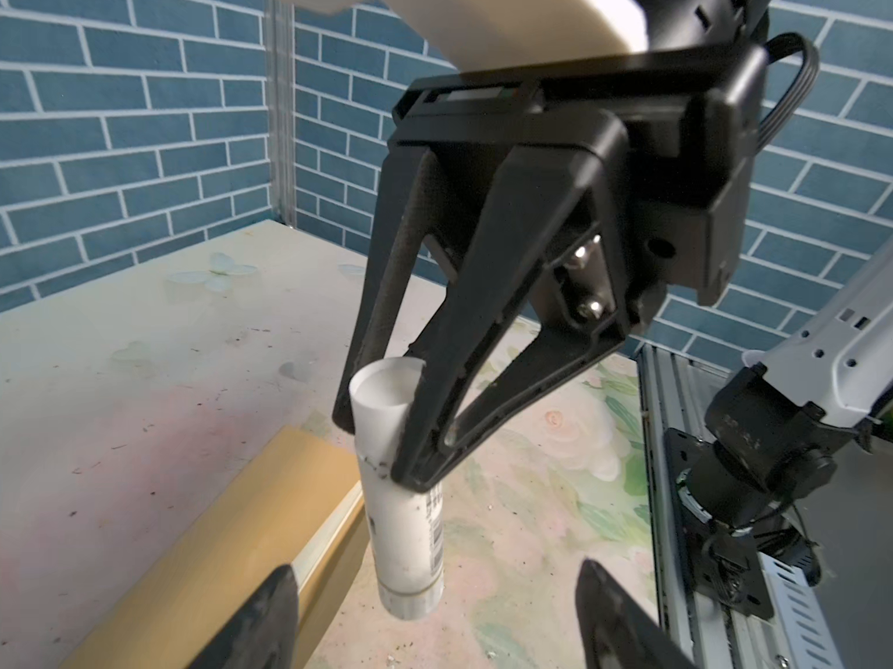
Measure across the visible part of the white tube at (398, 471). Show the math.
True span ≈ 8.8 cm
Opposite edges: (383, 359), (418, 618)
Span in pixels = √((418 - 383)² + (618 - 359)²) = 261 px
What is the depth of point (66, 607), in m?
0.247
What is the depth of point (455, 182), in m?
0.116
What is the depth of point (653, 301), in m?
0.117
